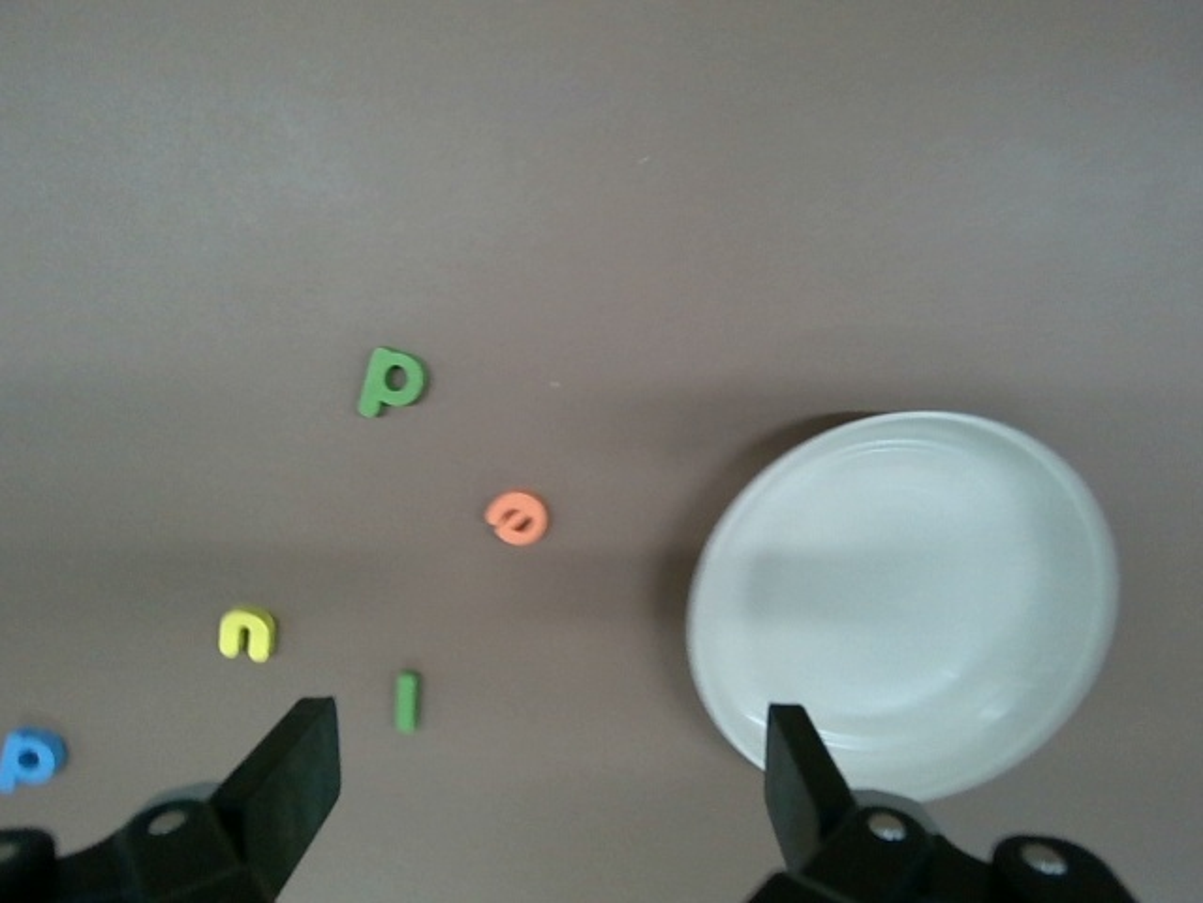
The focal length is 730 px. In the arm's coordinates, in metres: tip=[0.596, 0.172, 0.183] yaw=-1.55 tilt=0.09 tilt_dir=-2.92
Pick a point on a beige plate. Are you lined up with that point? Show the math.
Beige plate: at (903, 602)
Spot straight below the gripper: (572, 502)
Offset right in the picture ≈ 0.163 m
Offset up in the picture ≈ -0.055 m
Picture right, in the arm's axes = (cos(yaw), sin(yaw)) = (cos(-1.55), sin(-1.55)) = (0.021, -1.000)
Picture up, in the arm's axes = (-sin(yaw), cos(yaw)) = (1.000, 0.021)
Move = offset right × picture right + offset up × picture up = 0.163 × (0.021, -1.000) + (-0.055) × (1.000, 0.021) = (-0.052, -0.164) m
Goal = tip + move = (0.596, 0.172) + (-0.052, -0.164) = (0.544, 0.008) m
Length of the move = √((-0.052)² + (-0.164)²) = 0.172 m
Lined up (within 0.02 m)? 0.172 ≥ 0.02, so no
